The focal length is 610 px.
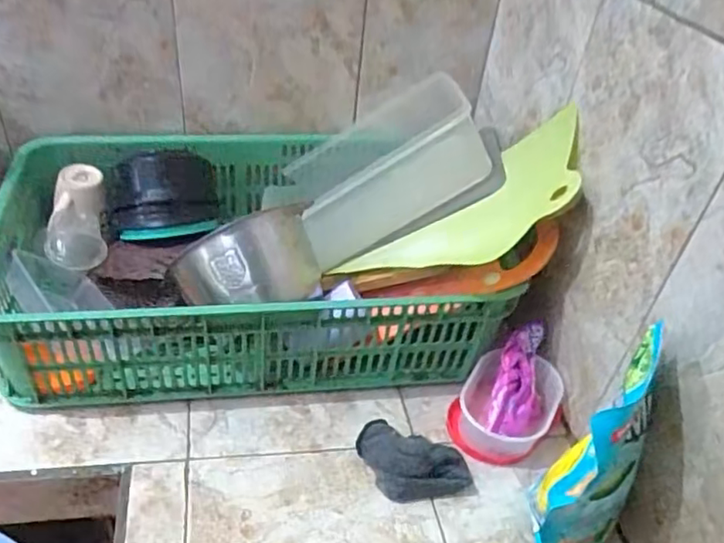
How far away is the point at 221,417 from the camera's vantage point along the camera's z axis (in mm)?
667

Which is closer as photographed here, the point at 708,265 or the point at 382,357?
the point at 708,265

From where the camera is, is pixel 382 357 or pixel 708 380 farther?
pixel 382 357

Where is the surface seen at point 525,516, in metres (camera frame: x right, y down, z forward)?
(0.163, 0.248, 0.603)

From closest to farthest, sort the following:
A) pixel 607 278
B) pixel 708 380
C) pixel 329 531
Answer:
1. pixel 708 380
2. pixel 329 531
3. pixel 607 278

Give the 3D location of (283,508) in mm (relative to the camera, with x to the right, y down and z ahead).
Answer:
(-79, 238, 583)

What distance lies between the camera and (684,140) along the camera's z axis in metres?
0.553

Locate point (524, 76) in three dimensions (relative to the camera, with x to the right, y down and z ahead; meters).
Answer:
(0.199, -0.238, 0.841)

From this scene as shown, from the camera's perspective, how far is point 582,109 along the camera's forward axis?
2.284ft

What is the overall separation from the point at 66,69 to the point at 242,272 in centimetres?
42.4

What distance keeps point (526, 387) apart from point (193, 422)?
1.229ft

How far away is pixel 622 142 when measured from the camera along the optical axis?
0.636m

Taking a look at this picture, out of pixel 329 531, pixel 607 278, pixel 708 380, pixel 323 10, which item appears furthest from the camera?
pixel 323 10

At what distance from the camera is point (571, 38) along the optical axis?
729 millimetres

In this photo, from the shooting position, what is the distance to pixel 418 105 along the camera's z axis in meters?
0.922

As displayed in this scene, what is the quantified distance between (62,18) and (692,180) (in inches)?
28.58

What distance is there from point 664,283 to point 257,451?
1.383 ft

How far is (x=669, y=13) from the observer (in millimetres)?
570

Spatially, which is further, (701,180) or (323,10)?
(323,10)

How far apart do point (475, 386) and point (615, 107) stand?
12.50 inches

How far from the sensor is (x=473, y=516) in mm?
606

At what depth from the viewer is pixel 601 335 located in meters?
0.655

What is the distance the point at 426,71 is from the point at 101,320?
1.916ft
